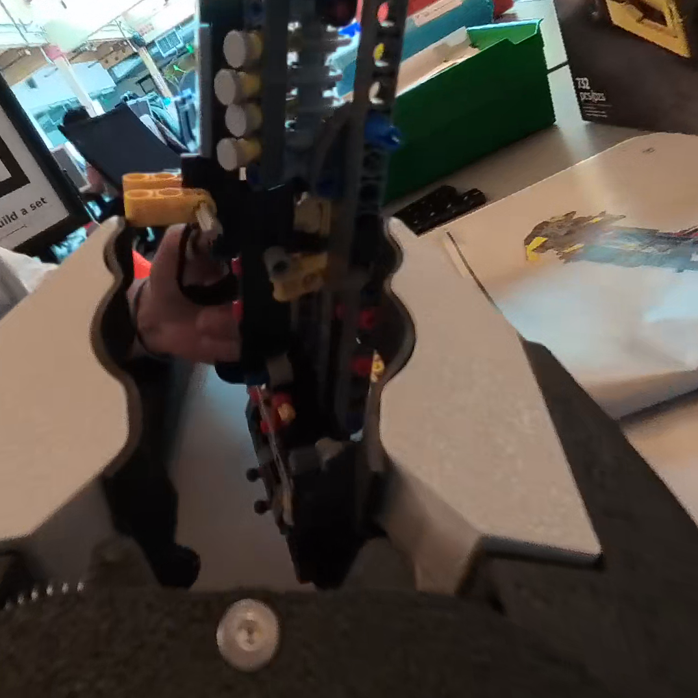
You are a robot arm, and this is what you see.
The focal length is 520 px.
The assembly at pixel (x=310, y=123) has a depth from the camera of 12.7 centimeters.
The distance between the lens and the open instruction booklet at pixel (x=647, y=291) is 28.3 centimeters.
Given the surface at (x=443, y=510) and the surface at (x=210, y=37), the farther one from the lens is the surface at (x=210, y=37).
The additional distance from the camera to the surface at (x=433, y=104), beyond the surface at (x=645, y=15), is 13.4 centimeters.
